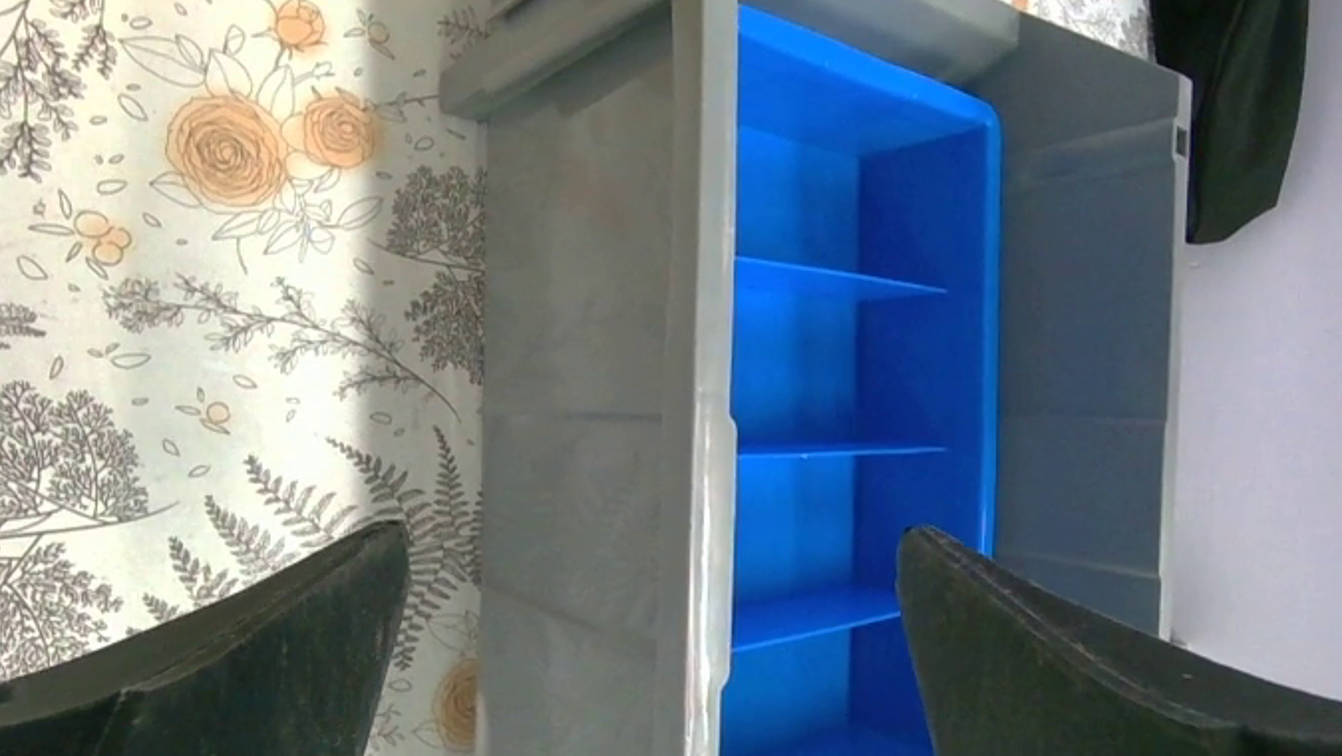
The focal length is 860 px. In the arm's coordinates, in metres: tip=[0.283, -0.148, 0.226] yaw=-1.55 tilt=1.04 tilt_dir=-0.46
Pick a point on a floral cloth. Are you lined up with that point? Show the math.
Floral cloth: at (156, 182)
Spot straight below the gripper: (309, 477)
Gap right in the picture ≈ -0.051 m
Gap up in the picture ≈ 0.103 m
Picture right, in the arm's axes = (cos(yaw), sin(yaw)) = (cos(-1.55), sin(-1.55)) = (0.021, -1.000)
Picture up, in the arm's axes = (-sin(yaw), cos(yaw)) = (1.000, 0.021)
Move = gap right * picture right + gap up * picture up = -0.051 * (0.021, -1.000) + 0.103 * (1.000, 0.021) = (0.102, 0.053) m
Goal = tip + move = (0.283, -0.148) + (0.102, 0.053) = (0.385, -0.095) m
Length of the move = sqrt(0.102^2 + 0.053^2) = 0.115 m
Lined up (within 0.02 m)? 0.115 >= 0.02, so no
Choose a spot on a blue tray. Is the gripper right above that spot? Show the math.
Blue tray: at (869, 150)
Spot straight below the gripper: (309, 477)
Gap right in the picture ≈ 0.286 m
Gap up in the picture ≈ 0.171 m
Picture right, in the arm's axes = (cos(yaw), sin(yaw)) = (cos(-1.55), sin(-1.55)) = (0.021, -1.000)
Picture up, in the arm's axes = (-sin(yaw), cos(yaw)) = (1.000, 0.021)
Move = gap right * picture right + gap up * picture up = 0.286 * (0.021, -1.000) + 0.171 * (1.000, 0.021) = (0.177, -0.282) m
Goal = tip + move = (0.283, -0.148) + (0.177, -0.282) = (0.460, -0.430) m
Length of the move = sqrt(0.177^2 + (-0.282)^2) = 0.333 m
Lined up (within 0.02 m)? 0.333 >= 0.02, so no
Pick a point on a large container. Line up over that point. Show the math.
Large container: at (758, 191)
Spot straight below the gripper: (309, 477)
Gap right in the picture ≈ 0.219 m
Gap up in the picture ≈ 0.140 m
Picture right, in the arm's axes = (cos(yaw), sin(yaw)) = (cos(-1.55), sin(-1.55)) = (0.021, -1.000)
Picture up, in the arm's axes = (-sin(yaw), cos(yaw)) = (1.000, 0.021)
Move = gap right * picture right + gap up * picture up = 0.219 * (0.021, -1.000) + 0.140 * (1.000, 0.021) = (0.145, -0.216) m
Goal = tip + move = (0.283, -0.148) + (0.145, -0.216) = (0.428, -0.364) m
Length of the move = sqrt(0.145^2 + (-0.216)^2) = 0.260 m
Lined up to begin with (within 0.02 m)? 0.260 >= 0.02, so no
